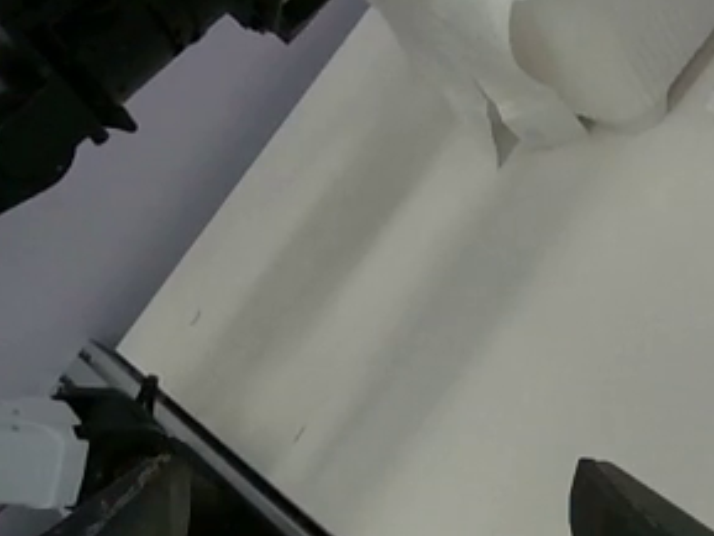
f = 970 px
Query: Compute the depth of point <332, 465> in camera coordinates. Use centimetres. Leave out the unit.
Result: 68.0
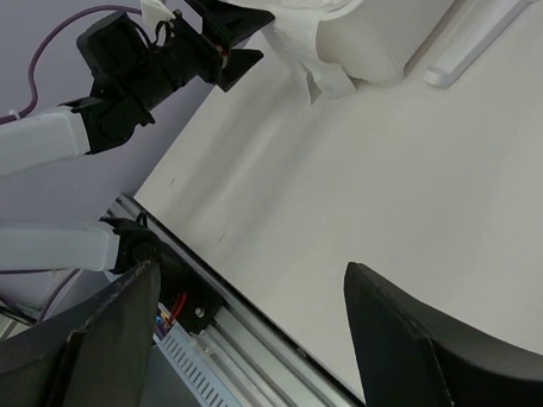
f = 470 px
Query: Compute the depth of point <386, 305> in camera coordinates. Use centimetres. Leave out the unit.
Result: 10.3
